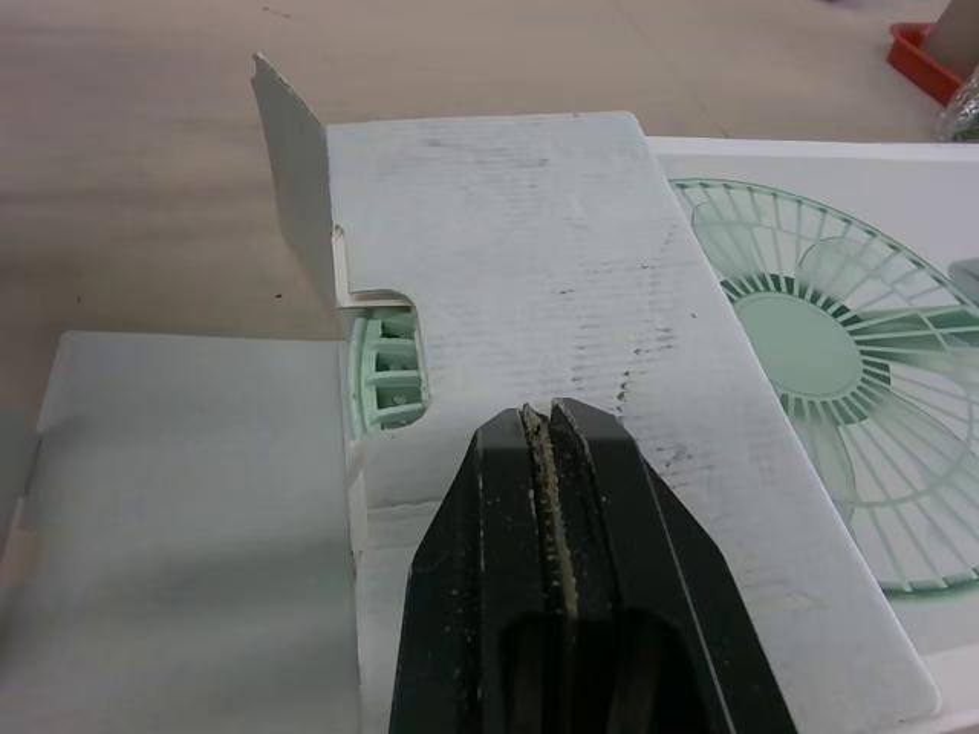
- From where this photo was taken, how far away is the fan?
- 4 inches
